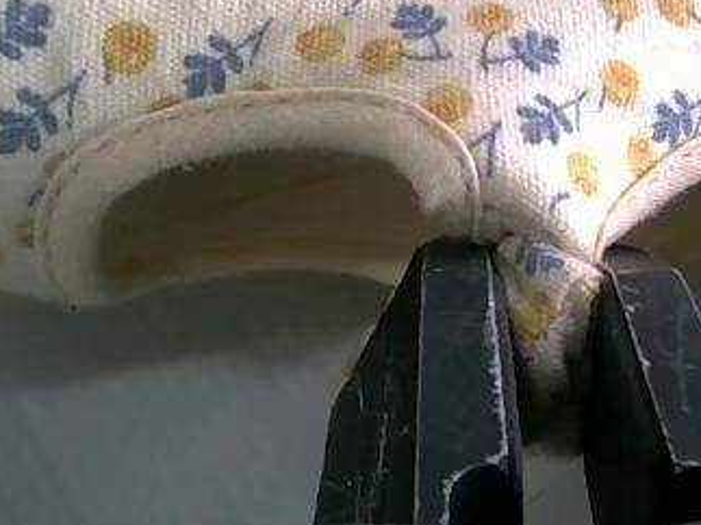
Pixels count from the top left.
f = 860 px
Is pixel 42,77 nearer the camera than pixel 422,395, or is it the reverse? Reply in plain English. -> Between pixel 42,77 and pixel 422,395, the one closer to the camera is pixel 422,395.
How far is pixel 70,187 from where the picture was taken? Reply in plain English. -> From where the picture was taken, pixel 70,187 is about 94 millimeters away.
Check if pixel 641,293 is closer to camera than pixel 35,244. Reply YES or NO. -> YES
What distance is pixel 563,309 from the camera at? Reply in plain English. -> The photo places pixel 563,309 at a depth of 80 millimeters.
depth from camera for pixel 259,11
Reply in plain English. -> From where the picture was taken, pixel 259,11 is about 92 millimeters away.
